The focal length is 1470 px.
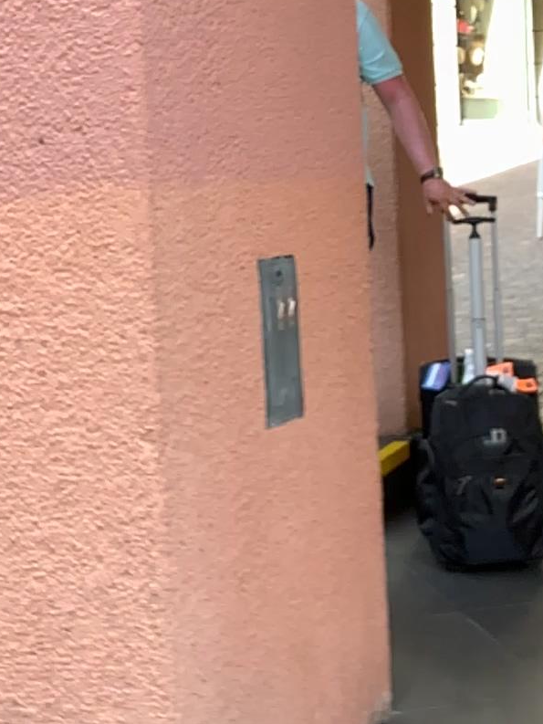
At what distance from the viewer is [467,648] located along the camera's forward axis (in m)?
3.51

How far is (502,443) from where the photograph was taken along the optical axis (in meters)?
4.12

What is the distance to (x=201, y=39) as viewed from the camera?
2.41 meters

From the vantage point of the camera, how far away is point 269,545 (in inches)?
105

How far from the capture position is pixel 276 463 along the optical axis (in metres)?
2.69

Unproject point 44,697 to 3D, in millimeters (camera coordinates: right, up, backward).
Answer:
(-363, -533, -2426)

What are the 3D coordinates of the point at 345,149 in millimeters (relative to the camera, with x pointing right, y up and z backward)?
(150, 435, -2979)

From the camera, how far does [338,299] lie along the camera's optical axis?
116 inches

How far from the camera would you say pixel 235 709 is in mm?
2541

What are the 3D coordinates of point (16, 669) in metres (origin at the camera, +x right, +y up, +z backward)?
(-0.41, -0.49, -2.44)

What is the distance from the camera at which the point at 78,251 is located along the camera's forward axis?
2.30 meters

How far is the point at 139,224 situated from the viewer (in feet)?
7.46
